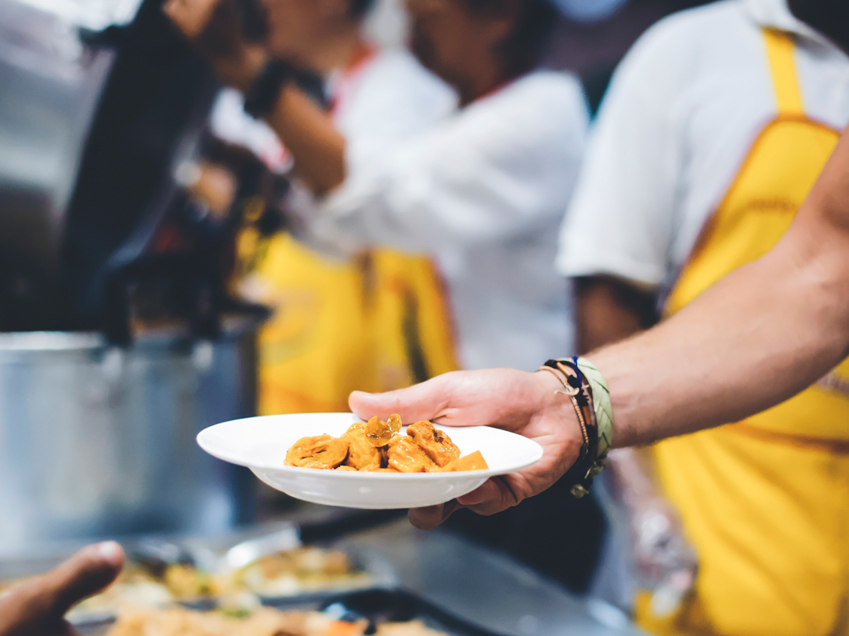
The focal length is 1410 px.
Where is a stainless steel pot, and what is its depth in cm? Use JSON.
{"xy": [34, 432], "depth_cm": 143.3}
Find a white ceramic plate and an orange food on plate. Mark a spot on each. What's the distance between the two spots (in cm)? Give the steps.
White ceramic plate: pixel (360, 485), depth ≈ 81.9 cm
Orange food on plate: pixel (384, 448), depth ≈ 88.9 cm
Difference across the image ≈ 2.4 cm
Depth difference = 88.9 - 81.9 = 7.0 cm
Straight-line distance = √(difference across the image² + depth difference²) = √(2.4² + 7.0²) = 7.4 cm
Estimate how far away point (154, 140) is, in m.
1.423
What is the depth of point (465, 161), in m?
1.890
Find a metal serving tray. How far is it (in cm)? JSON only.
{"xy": [161, 551], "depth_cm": 149.7}
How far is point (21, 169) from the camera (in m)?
1.349
